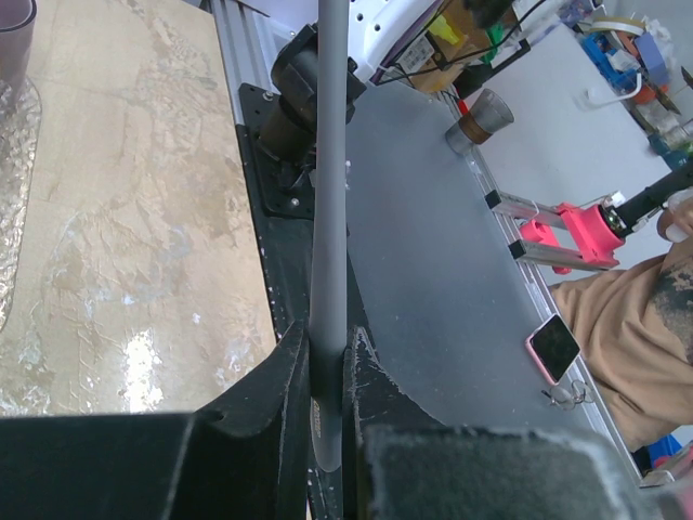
Q: Need depth of the spot at (232, 33) from the camera. I need it in centimetres. Just the number.
A: 59.1
Q: depth from camera for the spot at (638, 394)
I need it in centimetres. Just the number.
A: 86.8
Q: Estimate the distance between the camera and the spot at (63, 39). I need it in centimetres. Just the number.
A: 41.2
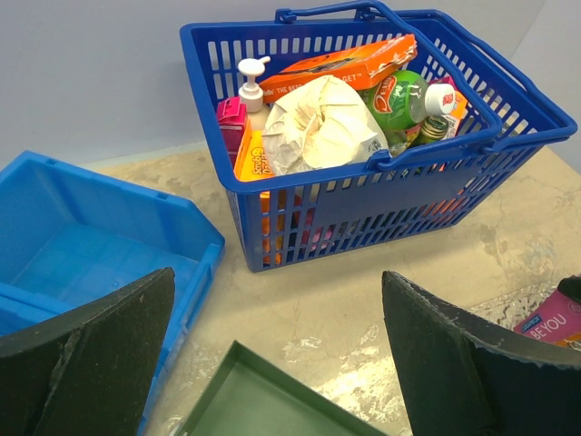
Q: Need depth of the spot at (558, 341) from the camera. I need it in centimetres. Just the number.
A: 34.5
Q: depth from camera for the spot at (290, 71)
I need it in centimetres. Just the number.
A: 46.5
Q: Estimate the distance between the camera and the spot at (325, 211). I need it in centimetres. Just the number.
A: 37.0
